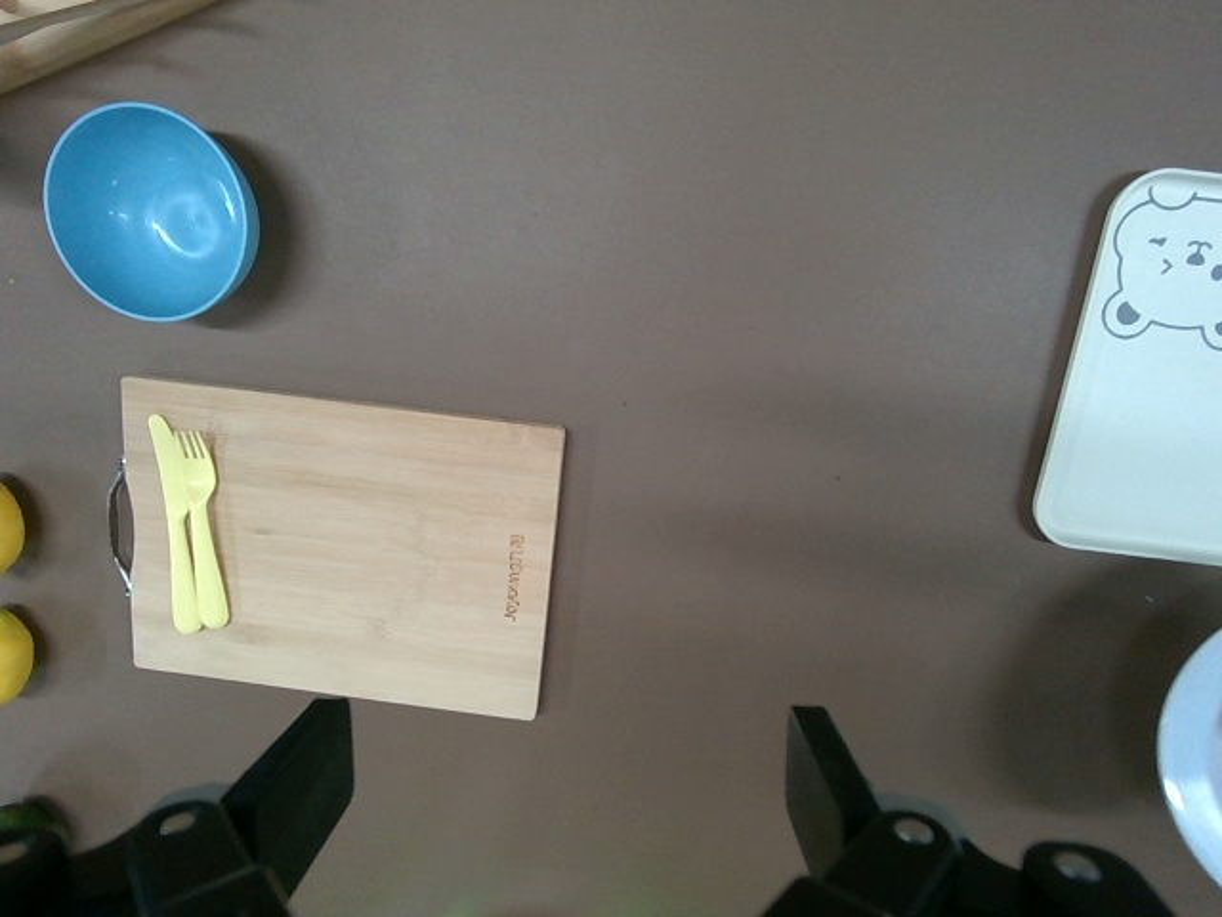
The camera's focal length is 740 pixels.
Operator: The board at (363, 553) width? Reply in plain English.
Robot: The true width of the board at (363, 553) is 0.325 m.
